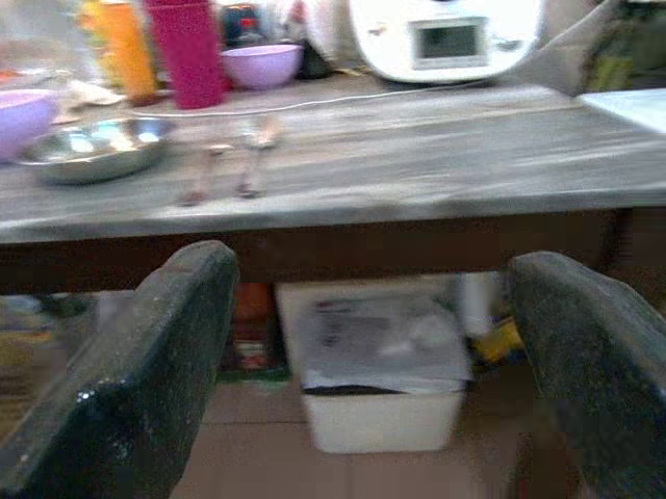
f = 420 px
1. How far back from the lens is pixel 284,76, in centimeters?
~77.8 cm
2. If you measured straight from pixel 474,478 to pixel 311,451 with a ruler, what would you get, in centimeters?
~34.1 cm
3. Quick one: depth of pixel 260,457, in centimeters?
~92.1 cm
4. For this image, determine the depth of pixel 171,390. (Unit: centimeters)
~6.6 cm
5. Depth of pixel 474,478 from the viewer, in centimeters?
~85.2 cm
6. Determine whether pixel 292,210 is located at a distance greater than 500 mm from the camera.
No
